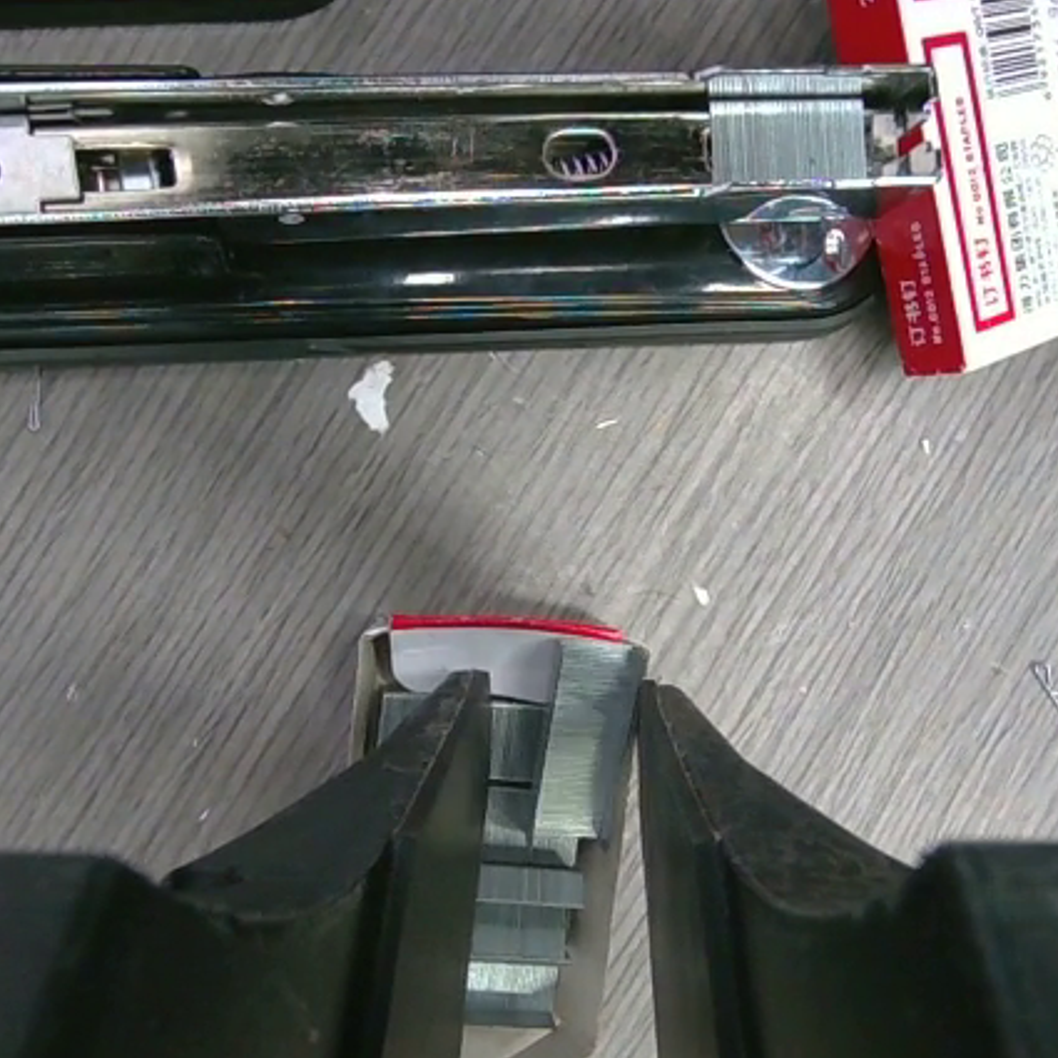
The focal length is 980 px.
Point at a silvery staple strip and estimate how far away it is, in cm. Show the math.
Position in the image: (603, 673)
Edge pixels: (572, 838), (605, 642)
Size in the image = sqrt((605 - 572)**2 + (838 - 642)**2) = 199 px
Physical size ~ 3.2 cm
Distance = focal length * physical size / size in the image = 980 * 3.2 / 199 = 15.8 cm
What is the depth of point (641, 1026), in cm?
17.2
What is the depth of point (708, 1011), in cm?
7.2
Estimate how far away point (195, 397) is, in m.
0.144
